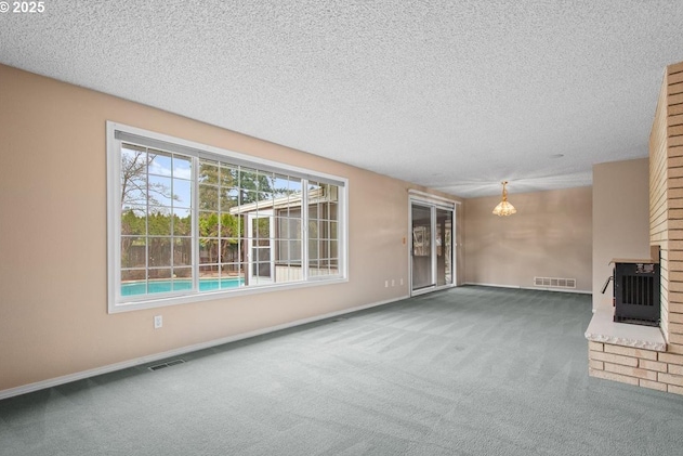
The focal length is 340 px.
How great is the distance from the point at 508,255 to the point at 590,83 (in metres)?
6.86

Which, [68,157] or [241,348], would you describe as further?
[241,348]

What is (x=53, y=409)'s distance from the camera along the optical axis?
241 centimetres

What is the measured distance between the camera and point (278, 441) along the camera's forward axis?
203 cm

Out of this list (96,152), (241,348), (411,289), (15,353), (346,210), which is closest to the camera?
(15,353)

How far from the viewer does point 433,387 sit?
2.78 meters

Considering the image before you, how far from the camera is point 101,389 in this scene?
2.74m

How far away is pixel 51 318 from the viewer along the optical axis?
9.13 feet

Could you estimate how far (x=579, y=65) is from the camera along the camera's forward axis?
8.65 ft

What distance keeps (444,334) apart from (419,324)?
1.86ft

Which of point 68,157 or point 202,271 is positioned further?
point 202,271

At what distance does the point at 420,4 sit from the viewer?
1.97 metres

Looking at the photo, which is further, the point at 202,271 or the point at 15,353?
the point at 202,271

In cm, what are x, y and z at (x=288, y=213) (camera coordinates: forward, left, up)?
(501, 78, 21)

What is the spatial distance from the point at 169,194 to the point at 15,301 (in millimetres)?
1520

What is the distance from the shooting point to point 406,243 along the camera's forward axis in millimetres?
7341

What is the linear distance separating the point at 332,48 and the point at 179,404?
279cm

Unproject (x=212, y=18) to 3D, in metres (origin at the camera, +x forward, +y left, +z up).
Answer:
(2.09, 0.79, 1.27)

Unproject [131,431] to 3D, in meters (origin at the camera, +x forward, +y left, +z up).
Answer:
(2.15, 1.32, -1.28)

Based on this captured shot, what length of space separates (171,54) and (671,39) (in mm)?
3463

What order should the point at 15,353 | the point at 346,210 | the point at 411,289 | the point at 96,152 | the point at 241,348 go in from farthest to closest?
the point at 411,289 > the point at 346,210 > the point at 241,348 > the point at 96,152 > the point at 15,353

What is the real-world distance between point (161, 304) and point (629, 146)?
20.6 feet

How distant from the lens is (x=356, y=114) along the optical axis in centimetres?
362
